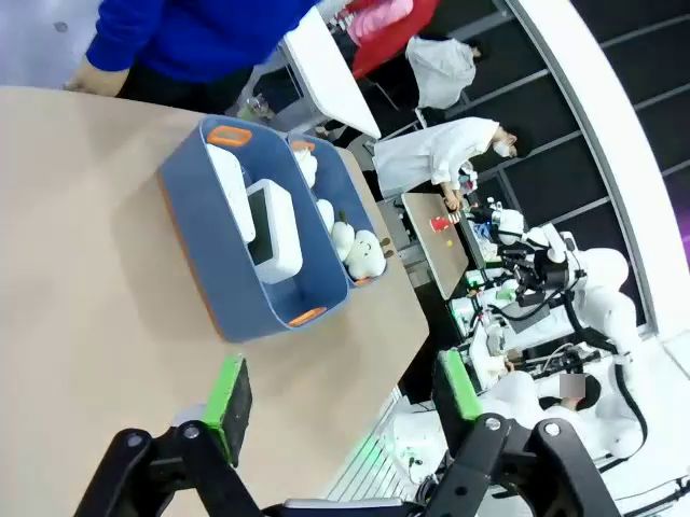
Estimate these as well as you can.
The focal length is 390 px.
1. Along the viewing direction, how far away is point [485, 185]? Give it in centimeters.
The range from the camera to point [485, 185] is 449.1 centimeters.
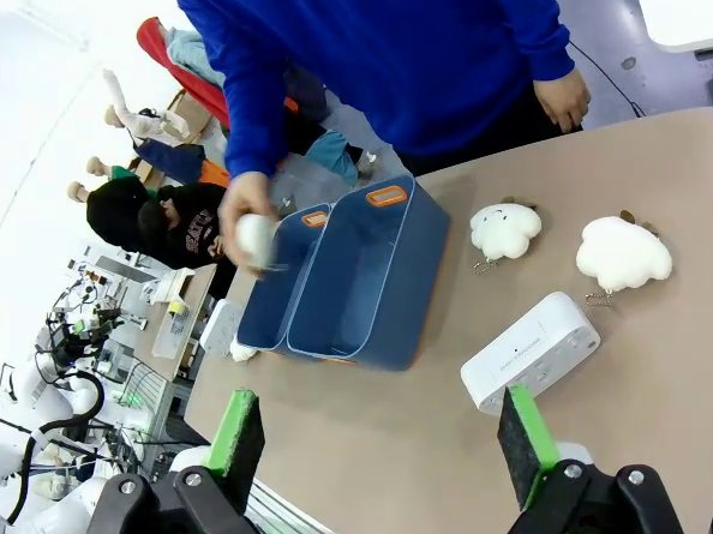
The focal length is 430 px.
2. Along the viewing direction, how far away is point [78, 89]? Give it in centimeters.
The range from the camera to point [78, 89] is 290.8 centimeters.
